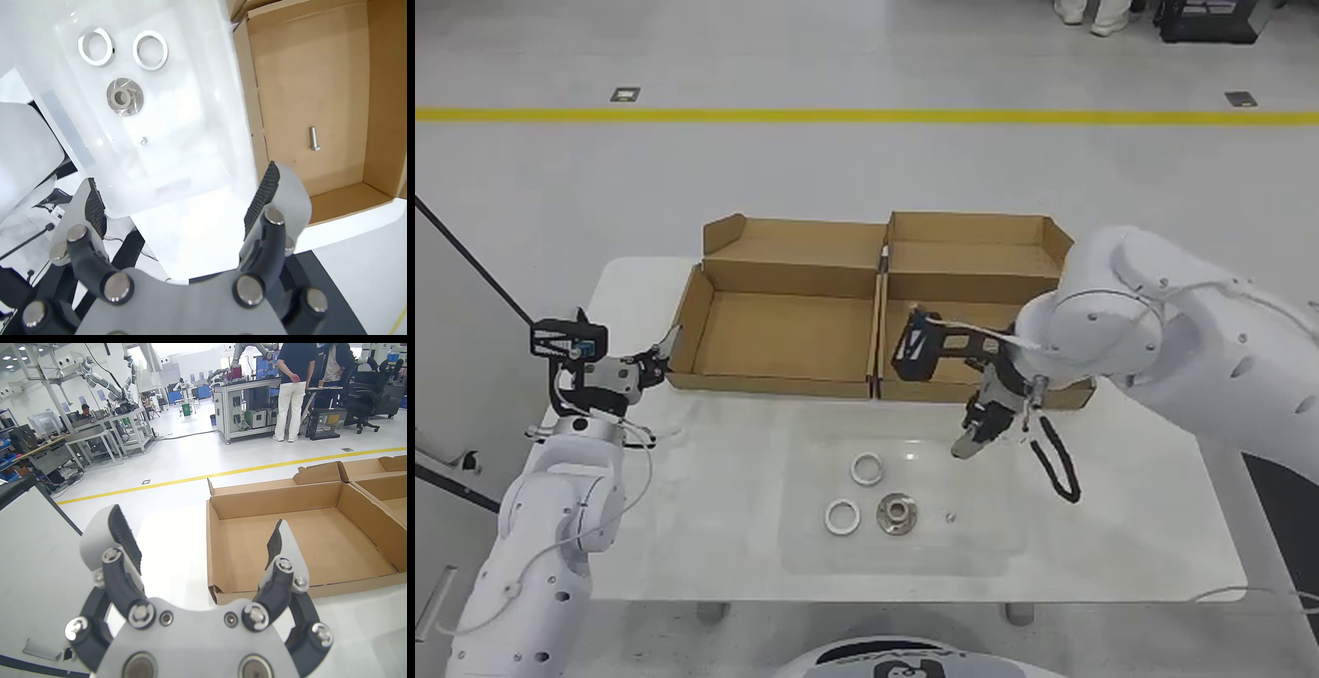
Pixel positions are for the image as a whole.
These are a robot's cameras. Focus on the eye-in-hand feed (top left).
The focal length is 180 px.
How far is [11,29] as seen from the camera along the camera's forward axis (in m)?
0.208

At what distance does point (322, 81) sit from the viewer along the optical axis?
27.7 centimetres

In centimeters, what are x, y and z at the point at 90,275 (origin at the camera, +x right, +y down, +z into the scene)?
(-4.2, 4.0, 5.9)

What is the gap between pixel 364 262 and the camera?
1620 millimetres

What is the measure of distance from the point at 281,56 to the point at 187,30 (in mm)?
140

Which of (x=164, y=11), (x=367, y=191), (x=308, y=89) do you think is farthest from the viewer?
(x=367, y=191)

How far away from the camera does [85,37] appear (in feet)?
0.715

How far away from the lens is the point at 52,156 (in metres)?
0.336

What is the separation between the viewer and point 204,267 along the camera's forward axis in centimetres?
43.5

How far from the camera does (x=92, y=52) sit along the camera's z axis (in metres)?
0.231

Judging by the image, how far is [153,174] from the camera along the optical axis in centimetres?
32.1

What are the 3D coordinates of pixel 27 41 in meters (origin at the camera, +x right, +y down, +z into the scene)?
(-0.261, -0.190, 0.217)

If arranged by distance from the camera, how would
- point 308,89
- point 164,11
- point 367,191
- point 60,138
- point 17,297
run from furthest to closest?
point 17,297 → point 367,191 → point 308,89 → point 164,11 → point 60,138

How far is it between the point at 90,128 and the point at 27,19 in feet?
0.578

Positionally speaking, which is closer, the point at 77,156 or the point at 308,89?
the point at 77,156

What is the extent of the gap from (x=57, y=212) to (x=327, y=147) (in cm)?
150.0

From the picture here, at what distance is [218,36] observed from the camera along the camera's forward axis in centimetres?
24.3

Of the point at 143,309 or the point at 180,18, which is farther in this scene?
the point at 180,18

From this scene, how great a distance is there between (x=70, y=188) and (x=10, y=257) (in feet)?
4.896

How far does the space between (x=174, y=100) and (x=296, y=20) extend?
20.8 cm

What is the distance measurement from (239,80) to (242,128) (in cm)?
7.5

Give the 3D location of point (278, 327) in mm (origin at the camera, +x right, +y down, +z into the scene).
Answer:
(22, 47, 49)

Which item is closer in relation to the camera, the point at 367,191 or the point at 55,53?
the point at 55,53
